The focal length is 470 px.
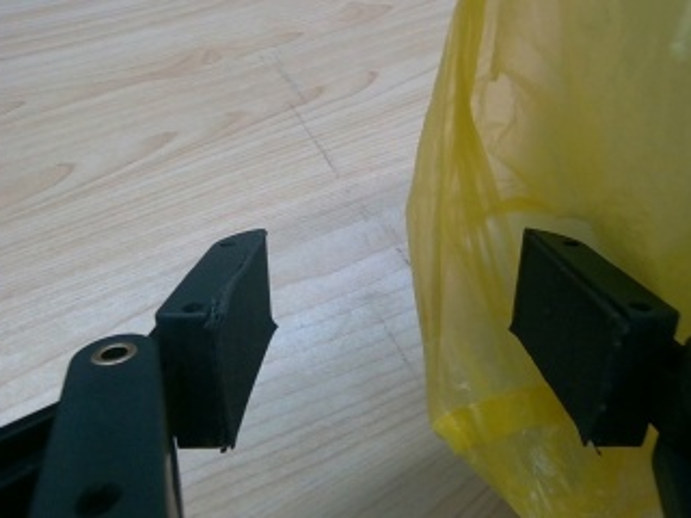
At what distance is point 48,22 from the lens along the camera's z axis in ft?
0.99

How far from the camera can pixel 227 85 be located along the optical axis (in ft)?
0.86

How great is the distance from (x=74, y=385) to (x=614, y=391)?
82 mm

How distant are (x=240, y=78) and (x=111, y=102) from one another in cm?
7.1

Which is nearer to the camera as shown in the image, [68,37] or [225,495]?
[225,495]

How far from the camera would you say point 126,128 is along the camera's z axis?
0.24 meters

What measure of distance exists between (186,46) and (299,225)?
15.8cm

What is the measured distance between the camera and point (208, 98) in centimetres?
25.7

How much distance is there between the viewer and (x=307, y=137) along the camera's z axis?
0.783ft

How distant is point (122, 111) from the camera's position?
0.25m

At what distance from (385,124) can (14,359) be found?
0.628 feet

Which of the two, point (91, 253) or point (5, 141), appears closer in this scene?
point (91, 253)

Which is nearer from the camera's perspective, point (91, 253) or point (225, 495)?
point (225, 495)

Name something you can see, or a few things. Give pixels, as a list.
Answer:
- yellow bag (635,152)

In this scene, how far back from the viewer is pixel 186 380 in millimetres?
76

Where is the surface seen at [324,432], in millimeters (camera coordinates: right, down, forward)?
(-7, 58, 157)

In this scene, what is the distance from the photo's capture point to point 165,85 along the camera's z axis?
10.38 inches

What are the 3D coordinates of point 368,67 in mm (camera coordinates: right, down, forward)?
(13, -111, 272)
